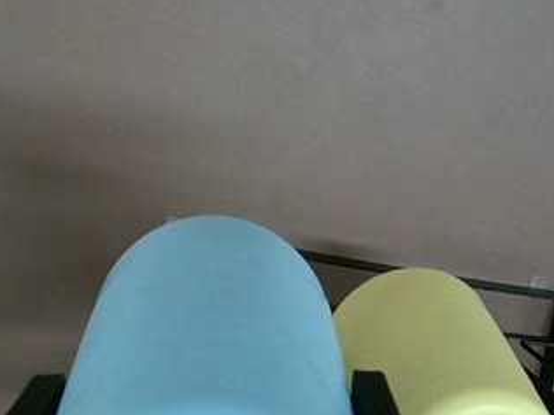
> How long would a straight line from the blue cup seen at (207, 393) to the surface at (447, 240) be, in cm?
29.3
> Find the distance between the blue cup seen at (207, 393) and the camera. [cm]
11.4
> Estimate how far from the lens the surface at (425, 53) is. [cm]
36.0
> Estimate the depth separation of the surface at (198, 49) relative to the surface at (423, 303). [cm]
6.2
> How distant is the surface at (32, 233) from the surface at (425, 53), in cm?
22.8
